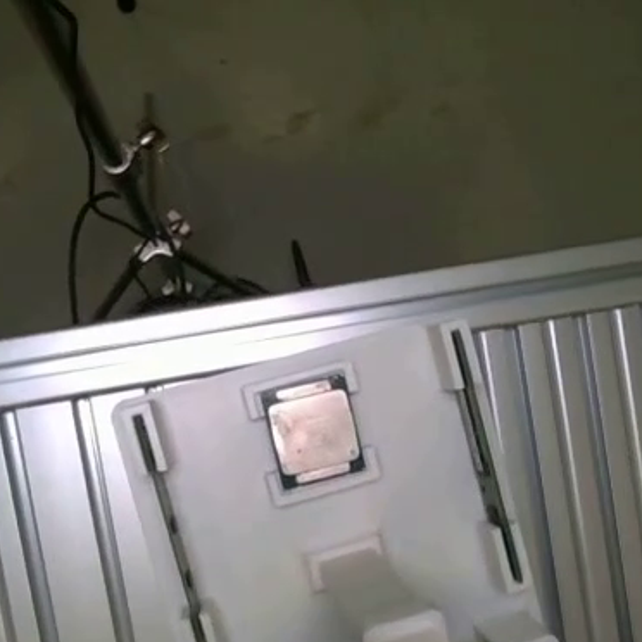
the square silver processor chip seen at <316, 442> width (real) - 4.2 cm
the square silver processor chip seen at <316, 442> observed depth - 34.7 cm
